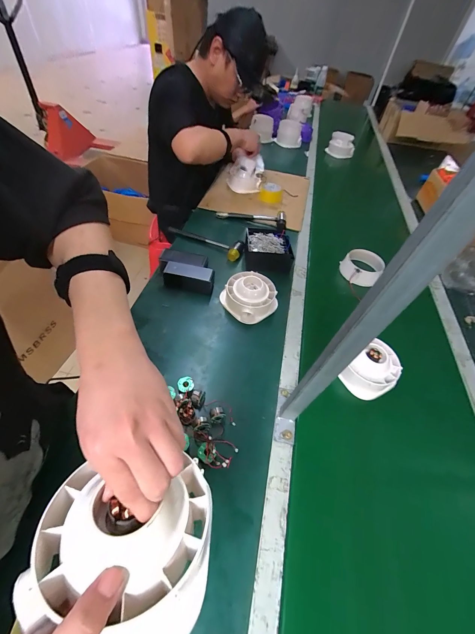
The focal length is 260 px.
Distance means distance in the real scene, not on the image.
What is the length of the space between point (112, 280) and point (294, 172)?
1314 millimetres

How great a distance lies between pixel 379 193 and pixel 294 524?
1.45m

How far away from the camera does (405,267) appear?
8.36 inches

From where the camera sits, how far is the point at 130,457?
7.17 inches

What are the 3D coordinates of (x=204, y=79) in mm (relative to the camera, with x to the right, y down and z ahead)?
(-115, -842, 929)

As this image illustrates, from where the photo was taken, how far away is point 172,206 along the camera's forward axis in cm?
117.6

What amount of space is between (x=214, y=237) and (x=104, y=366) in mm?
689

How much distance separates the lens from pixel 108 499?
20.6 cm

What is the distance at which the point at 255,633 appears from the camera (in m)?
0.35

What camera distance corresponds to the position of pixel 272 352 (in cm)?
62.1

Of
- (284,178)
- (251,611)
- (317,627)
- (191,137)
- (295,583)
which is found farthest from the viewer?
(284,178)

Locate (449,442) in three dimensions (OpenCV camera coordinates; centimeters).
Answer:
(42.8, 25.4, 52.9)

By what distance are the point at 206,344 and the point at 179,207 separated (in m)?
0.80

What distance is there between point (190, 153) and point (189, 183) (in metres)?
0.15

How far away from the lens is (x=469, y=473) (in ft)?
1.65

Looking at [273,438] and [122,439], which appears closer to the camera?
[122,439]

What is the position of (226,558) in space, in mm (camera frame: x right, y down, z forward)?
(-17, 363, 394)

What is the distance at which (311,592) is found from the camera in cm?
44.0

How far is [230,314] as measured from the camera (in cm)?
68.8

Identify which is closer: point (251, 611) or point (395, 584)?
point (251, 611)

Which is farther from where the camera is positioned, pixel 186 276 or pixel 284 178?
pixel 284 178

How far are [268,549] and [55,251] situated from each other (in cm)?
50.6

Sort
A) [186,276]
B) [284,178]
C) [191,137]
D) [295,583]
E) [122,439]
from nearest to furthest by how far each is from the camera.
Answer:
[122,439], [295,583], [186,276], [191,137], [284,178]
